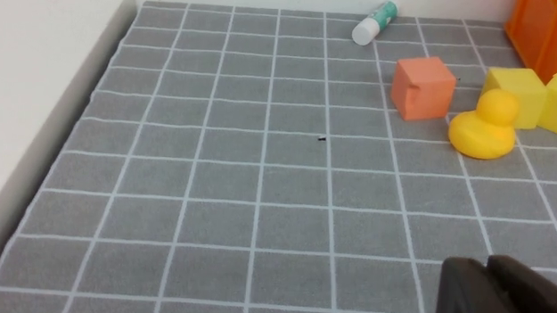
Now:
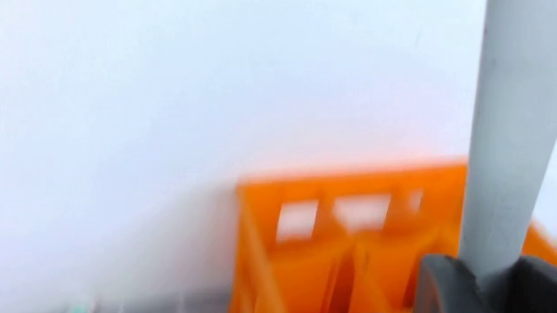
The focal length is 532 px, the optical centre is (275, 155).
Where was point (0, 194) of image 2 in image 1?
out of view
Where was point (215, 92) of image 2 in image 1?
out of view
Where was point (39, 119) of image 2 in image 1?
out of view
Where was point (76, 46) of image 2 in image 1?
out of view
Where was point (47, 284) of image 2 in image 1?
out of view
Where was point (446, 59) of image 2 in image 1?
out of view
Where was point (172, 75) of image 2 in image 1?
out of view
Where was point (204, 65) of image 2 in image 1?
out of view
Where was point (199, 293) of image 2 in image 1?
[488, 4]
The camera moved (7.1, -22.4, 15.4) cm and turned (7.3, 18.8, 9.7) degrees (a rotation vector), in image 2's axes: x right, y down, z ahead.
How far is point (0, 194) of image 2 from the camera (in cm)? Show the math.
Match in image 1: out of view, so can't triangulate
Estimated depth ≈ 36.7 cm
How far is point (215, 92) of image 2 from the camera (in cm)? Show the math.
Match in image 1: out of view, so can't triangulate
Estimated depth ≈ 37.5 cm
